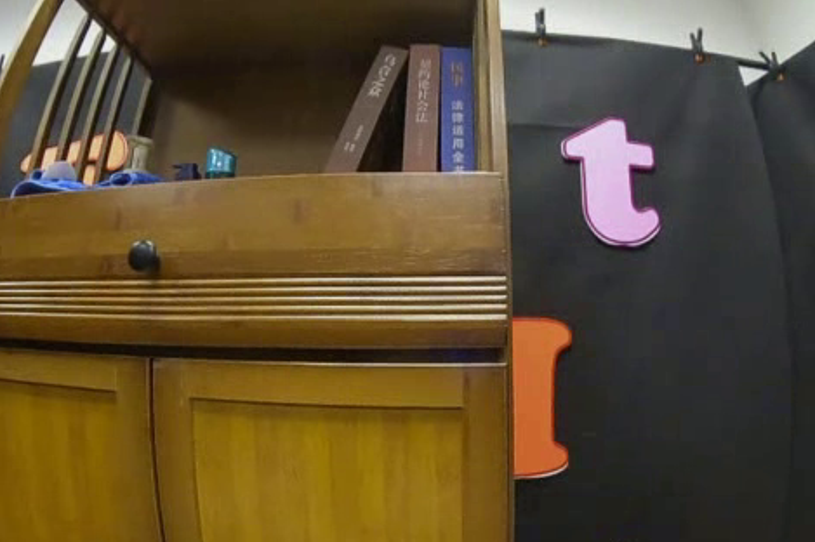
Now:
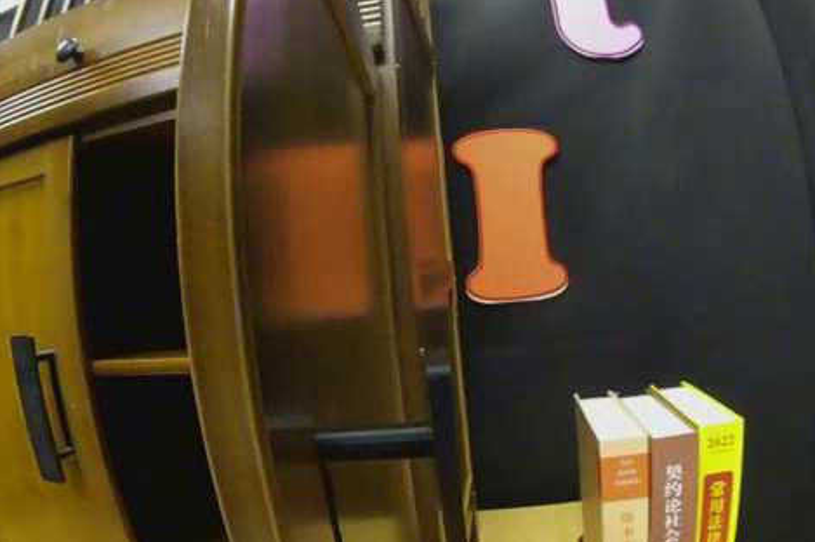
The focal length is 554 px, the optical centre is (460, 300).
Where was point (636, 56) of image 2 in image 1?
[652, 243]
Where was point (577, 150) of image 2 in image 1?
[591, 339]
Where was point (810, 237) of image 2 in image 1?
[788, 416]
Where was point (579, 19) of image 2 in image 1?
[605, 203]
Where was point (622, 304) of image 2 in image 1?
[617, 480]
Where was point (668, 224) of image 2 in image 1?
[664, 409]
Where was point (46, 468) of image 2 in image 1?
out of view
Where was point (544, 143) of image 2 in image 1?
[561, 333]
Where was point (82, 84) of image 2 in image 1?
[159, 300]
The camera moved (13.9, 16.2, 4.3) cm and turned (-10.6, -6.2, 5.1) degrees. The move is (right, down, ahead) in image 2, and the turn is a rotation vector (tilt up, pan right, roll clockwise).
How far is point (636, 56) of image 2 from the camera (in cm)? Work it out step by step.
Same point in image 1: (652, 243)
Lens distortion: too large to triangulate
Estimated depth ≈ 90.4 cm
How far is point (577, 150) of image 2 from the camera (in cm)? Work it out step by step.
Same point in image 1: (591, 339)
Lens distortion: too large to triangulate
Estimated depth ≈ 91.0 cm
